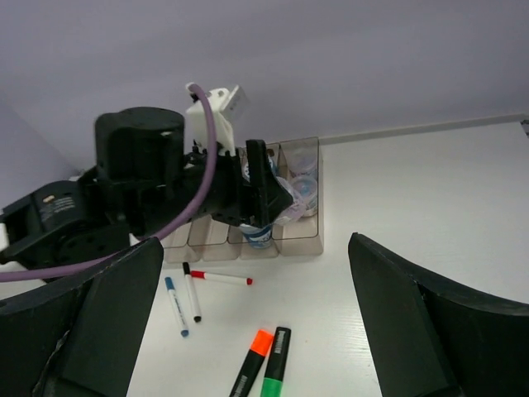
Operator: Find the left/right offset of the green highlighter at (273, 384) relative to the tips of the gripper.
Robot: right: 0.6 inches
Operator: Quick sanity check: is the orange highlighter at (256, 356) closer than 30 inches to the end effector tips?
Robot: yes
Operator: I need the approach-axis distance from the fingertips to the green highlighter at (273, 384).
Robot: 0.5 inches
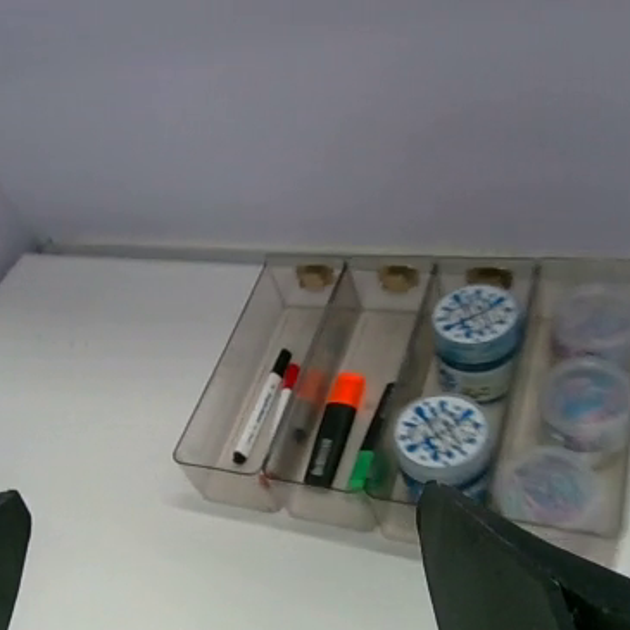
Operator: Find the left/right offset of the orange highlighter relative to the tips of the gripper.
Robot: right: 3.6 inches
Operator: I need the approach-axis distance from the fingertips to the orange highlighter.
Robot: 11.7 inches
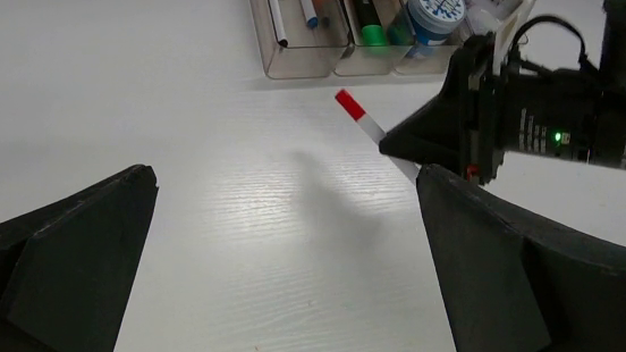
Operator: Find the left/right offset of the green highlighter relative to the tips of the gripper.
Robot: right: 3.6 inches
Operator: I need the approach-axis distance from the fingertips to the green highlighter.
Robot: 13.1 inches
